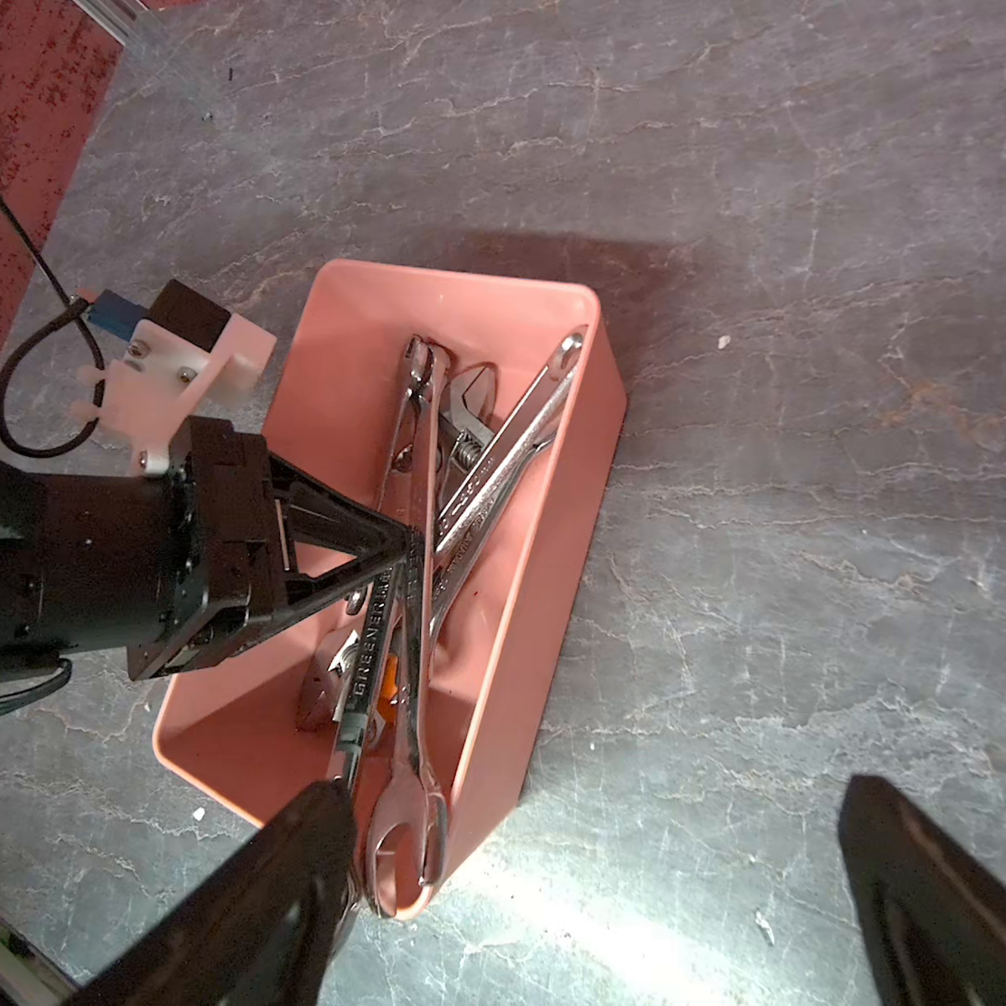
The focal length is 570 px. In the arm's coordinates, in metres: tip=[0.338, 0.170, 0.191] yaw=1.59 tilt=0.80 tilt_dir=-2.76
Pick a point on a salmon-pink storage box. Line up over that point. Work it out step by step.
Salmon-pink storage box: at (231, 742)
Where the gripper would land: (724, 723)
Offset right in the image ≈ -0.223 m
Offset up in the image ≈ -0.013 m
Image right, in the arm's axes = (cos(yaw), sin(yaw)) = (cos(1.59), sin(1.59)) = (-0.019, 1.000)
Image up, in the arm's axes = (-sin(yaw), cos(yaw)) = (-1.000, -0.019)
Move = offset right · image right + offset up · image up = -0.223 · (-0.019, 1.000) + (-0.013) · (-1.000, -0.019) = (0.017, -0.223) m
Target = tip + move = (0.338, 0.170) + (0.017, -0.223) = (0.355, -0.053) m
Distance to move = √(0.017² + (-0.223)²) = 0.224 m
Lined up to begin with (within 0.02 m)? 0.224 ≥ 0.02, so no
